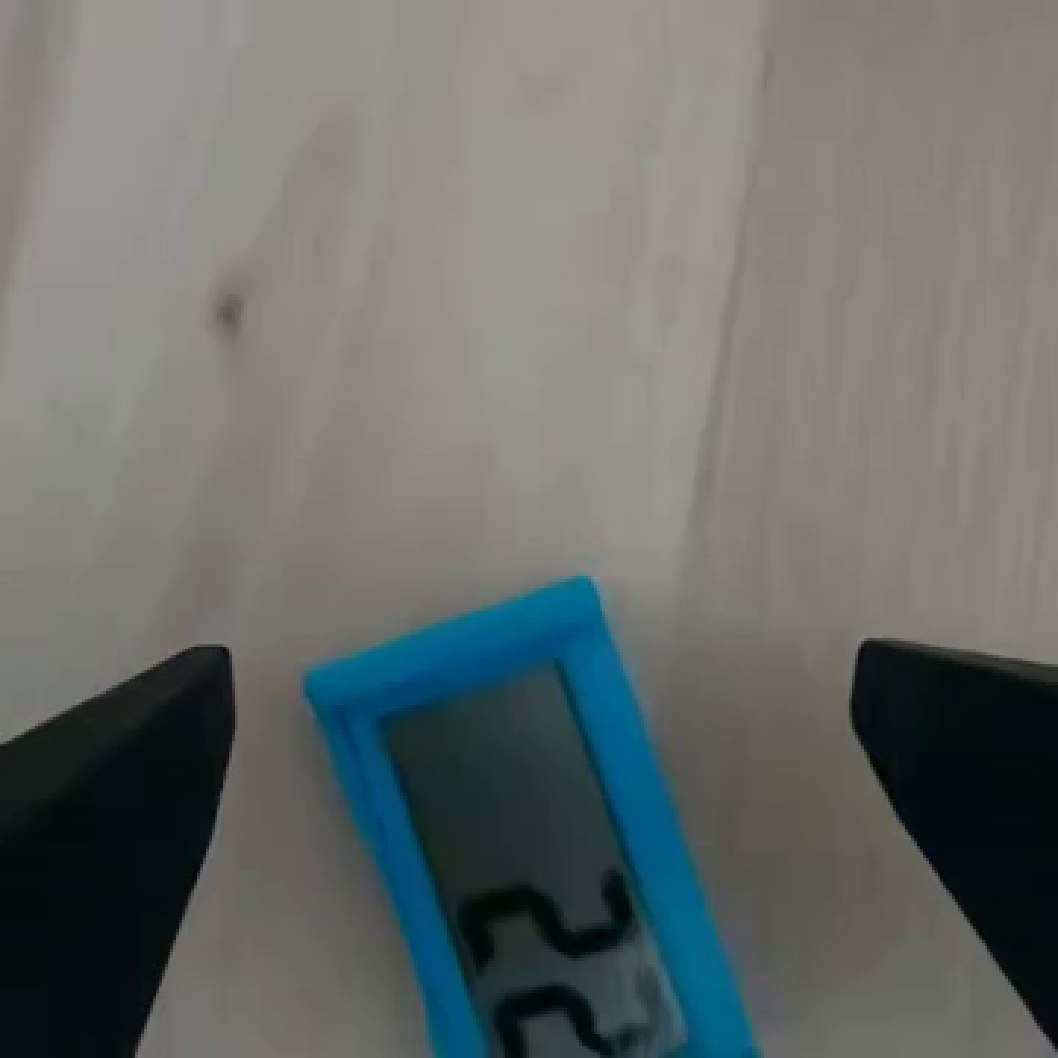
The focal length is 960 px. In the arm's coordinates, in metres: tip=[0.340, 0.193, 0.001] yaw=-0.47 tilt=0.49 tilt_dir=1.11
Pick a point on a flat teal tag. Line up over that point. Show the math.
Flat teal tag: at (530, 839)
Where the gripper would land: (559, 689)
Error right in the picture ≈ -0.004 m
Error up in the picture ≈ -0.017 m
Picture right, in the arm's axes = (cos(yaw), sin(yaw)) = (cos(-0.47), sin(-0.47)) = (0.892, -0.453)
Picture up, in the arm's axes = (-sin(yaw), cos(yaw)) = (0.453, 0.892)
Move = error right × picture right + error up × picture up = -0.004 × (0.892, -0.453) + (-0.017) × (0.453, 0.892) = (-0.011, -0.013) m
Goal = tip + move = (0.340, 0.193) + (-0.011, -0.013) = (0.329, 0.180) m
Length of the move = √((-0.011)² + (-0.013)²) = 0.017 m
Lined up already (within 0.02 m)? 0.017 < 0.02, so yes
